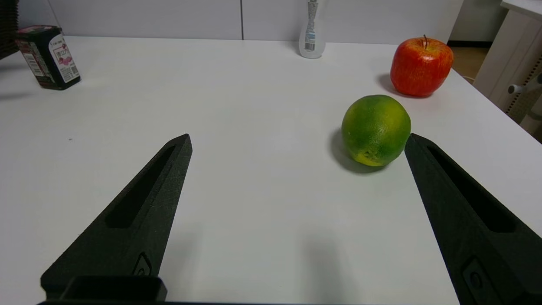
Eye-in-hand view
Prompt: Pixel column 365, row 75 or pixel column 155, row 239: which one is farther away from the camera?
Response: pixel column 365, row 75

Prompt: What's the camera depth reading for pixel column 474, row 145? I need it in cm.
Response: 33.4

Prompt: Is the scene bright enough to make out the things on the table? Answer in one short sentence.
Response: Yes, the scene is lit well enough to see the things on the table clearly.

Prompt: What depth does the camera see the green fruit @ column 376, row 129 at? I need it in cm.
Response: 26.5

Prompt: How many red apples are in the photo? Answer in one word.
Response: One

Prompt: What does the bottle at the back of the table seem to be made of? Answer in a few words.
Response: Clear plastic, it seems

Prompt: Checking: how far is pixel column 178, row 289 from my camera right now? I need it in cm.
Response: 19.9

